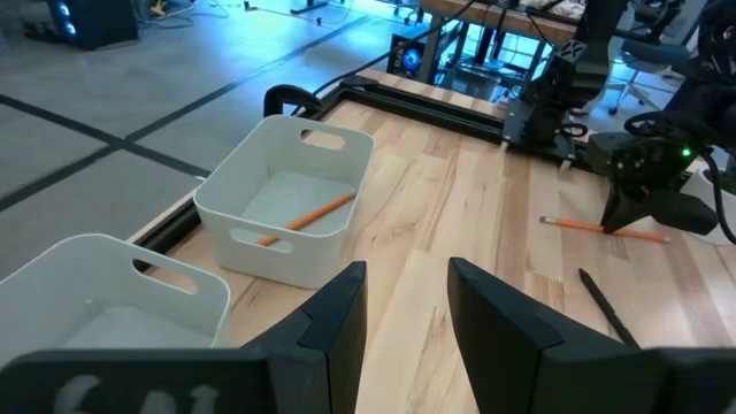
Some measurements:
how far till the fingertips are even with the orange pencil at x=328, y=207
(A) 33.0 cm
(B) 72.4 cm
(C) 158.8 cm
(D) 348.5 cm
A
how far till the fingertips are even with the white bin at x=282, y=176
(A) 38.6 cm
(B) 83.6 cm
A
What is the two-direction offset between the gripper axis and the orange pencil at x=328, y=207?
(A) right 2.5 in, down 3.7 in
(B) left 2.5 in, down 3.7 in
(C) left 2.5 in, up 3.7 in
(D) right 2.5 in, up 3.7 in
B
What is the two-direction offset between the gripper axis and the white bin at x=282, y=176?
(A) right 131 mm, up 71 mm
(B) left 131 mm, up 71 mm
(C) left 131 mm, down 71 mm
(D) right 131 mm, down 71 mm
C
